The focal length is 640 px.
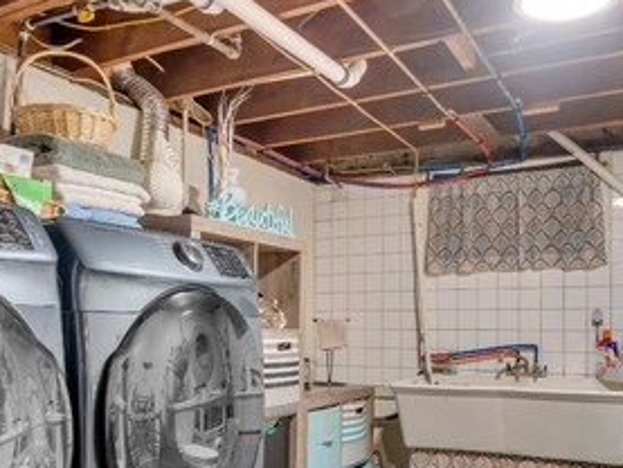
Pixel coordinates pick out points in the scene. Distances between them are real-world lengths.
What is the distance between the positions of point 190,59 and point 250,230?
2.50 ft

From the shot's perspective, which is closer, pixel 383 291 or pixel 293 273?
pixel 293 273

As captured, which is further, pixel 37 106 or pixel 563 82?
pixel 563 82

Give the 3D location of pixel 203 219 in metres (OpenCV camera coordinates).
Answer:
(-0.42, -0.05, 2.51)

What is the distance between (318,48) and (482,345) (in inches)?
78.1

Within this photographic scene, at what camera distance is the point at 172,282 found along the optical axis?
1511 millimetres

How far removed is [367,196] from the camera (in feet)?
13.4

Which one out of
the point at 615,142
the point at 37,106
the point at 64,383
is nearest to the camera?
the point at 64,383

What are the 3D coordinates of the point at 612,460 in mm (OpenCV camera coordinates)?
(1418, 1065, 2892)

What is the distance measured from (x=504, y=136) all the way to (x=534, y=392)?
57.4 inches

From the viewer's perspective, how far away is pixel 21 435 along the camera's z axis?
106 centimetres

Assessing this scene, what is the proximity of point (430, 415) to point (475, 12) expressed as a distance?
6.39 feet

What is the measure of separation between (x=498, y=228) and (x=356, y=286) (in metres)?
0.94

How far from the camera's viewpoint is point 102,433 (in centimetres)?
127

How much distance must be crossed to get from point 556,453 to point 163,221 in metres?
2.14

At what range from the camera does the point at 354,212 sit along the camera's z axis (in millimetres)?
4108

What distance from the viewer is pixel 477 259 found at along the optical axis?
3.68 m

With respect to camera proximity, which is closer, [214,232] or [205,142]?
[214,232]

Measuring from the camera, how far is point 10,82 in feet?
7.81

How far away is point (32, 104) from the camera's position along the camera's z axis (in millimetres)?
2336

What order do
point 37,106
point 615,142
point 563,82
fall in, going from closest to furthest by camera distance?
point 37,106, point 563,82, point 615,142

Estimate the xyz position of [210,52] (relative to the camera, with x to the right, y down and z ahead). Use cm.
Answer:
(-42, -73, 277)

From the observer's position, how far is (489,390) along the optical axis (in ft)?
10.3
